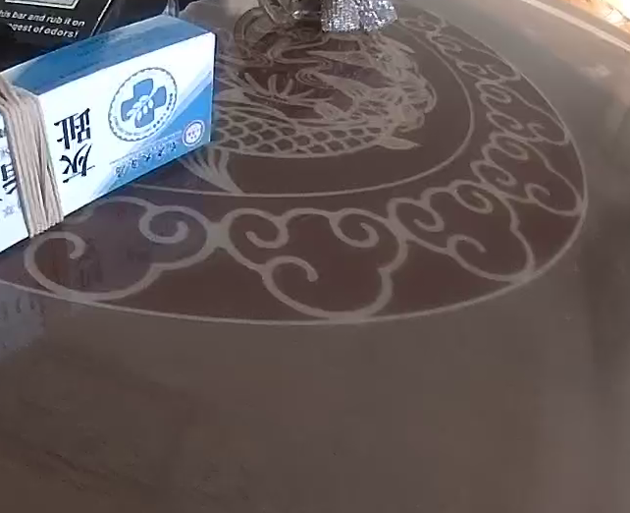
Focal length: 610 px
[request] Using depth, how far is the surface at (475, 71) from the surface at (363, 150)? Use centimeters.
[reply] 12.7 centimeters
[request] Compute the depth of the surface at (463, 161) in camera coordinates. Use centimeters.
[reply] 23.4 centimeters
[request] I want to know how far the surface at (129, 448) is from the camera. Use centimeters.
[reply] 12.0 centimeters
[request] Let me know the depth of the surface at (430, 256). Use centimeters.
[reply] 18.7 centimeters
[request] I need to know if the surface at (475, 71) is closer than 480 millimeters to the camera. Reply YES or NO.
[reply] YES
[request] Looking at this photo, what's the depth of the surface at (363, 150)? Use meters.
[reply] 0.222 meters
